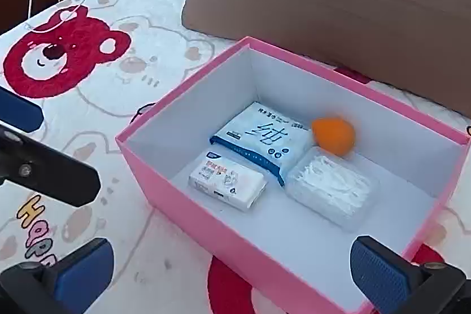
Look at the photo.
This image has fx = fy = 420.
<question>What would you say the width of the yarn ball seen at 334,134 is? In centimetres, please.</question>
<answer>About 4.5 centimetres.</answer>
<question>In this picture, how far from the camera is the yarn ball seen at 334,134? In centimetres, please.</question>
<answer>Looks like 45.4 centimetres.</answer>
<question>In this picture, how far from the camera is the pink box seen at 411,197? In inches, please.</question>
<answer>It's about 17.0 inches away.</answer>
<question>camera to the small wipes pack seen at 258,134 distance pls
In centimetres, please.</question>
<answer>Close to 50.2 centimetres.</answer>
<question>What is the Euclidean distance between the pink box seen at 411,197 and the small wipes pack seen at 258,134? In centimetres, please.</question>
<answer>19.4 centimetres</answer>
